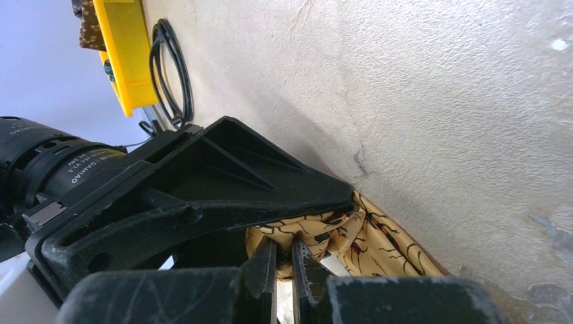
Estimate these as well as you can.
Input: So how far away from us is the point at column 430, row 79 in this picture?
(a) 7.3 cm
(b) 10.3 cm
Output: (b) 10.3 cm
Input: So how far away from us is the point at column 475, row 15 in this picture?
(a) 14.1 cm
(b) 38.2 cm
(c) 8.5 cm
(d) 23.2 cm
Output: (c) 8.5 cm
Input: So how far away from us is the point at column 515, row 158 in this picture?
(a) 8.8 cm
(b) 17.0 cm
Output: (a) 8.8 cm
Input: So how far away from us is the point at column 79, row 308 in this picture?
(a) 3.1 cm
(b) 5.4 cm
Output: (a) 3.1 cm
Input: So how far away from us is the point at column 153, row 223 in this picture?
(a) 7.5 cm
(b) 5.4 cm
(c) 10.6 cm
(d) 3.8 cm
Output: (c) 10.6 cm
Input: So how far away from us is the point at column 440, row 109 in this picture?
(a) 2.2 cm
(b) 4.8 cm
(c) 10.3 cm
Output: (c) 10.3 cm
